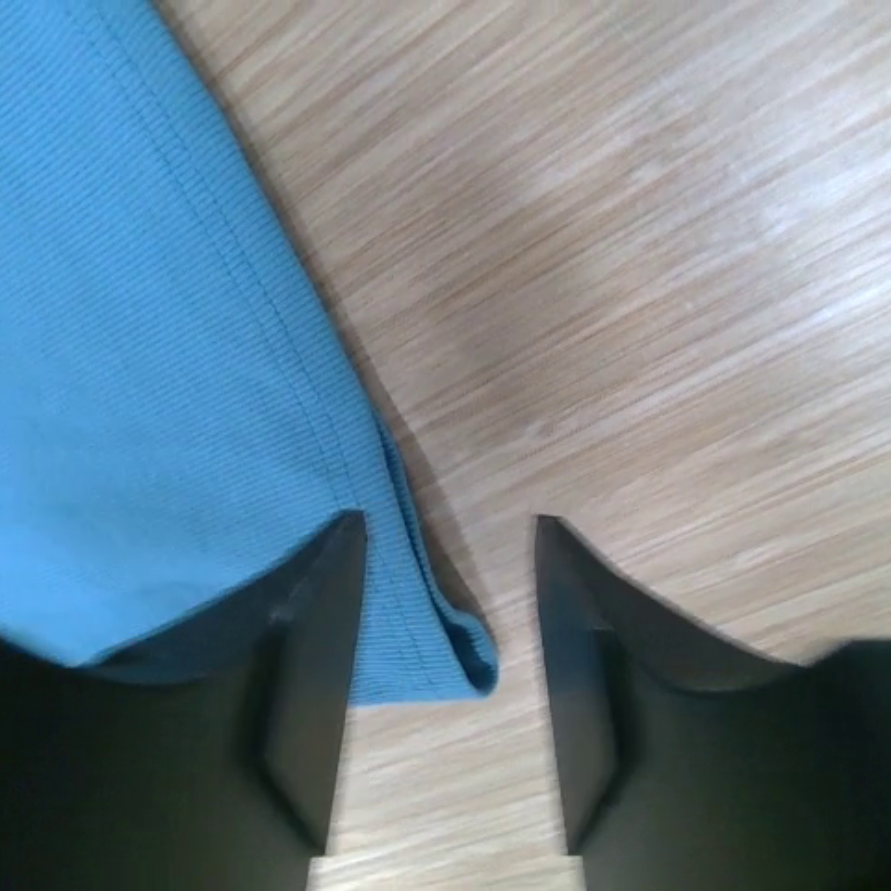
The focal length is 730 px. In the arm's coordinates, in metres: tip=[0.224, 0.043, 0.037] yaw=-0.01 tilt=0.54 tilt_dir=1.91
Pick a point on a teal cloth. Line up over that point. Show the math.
Teal cloth: at (119, 409)
Spot straight below the gripper: (471, 479)
Offset right in the image ≈ -0.090 m
Offset up in the image ≈ 0.012 m
Image right, in the arm's axes = (cos(yaw), sin(yaw)) = (cos(-0.01), sin(-0.01)) = (1.000, -0.010)
Image up, in the arm's axes = (-sin(yaw), cos(yaw)) = (0.010, 1.000)
Move = offset right × image right + offset up × image up = -0.090 × (1.000, -0.010) + 0.012 × (0.010, 1.000) = (-0.090, 0.013) m
Goal = tip + move = (0.224, 0.043) + (-0.090, 0.013) = (0.134, 0.056) m
Distance to move = √((-0.090)² + 0.013²) = 0.091 m
Already lined up (within 0.02 m)? 0.091 ≥ 0.02, so no
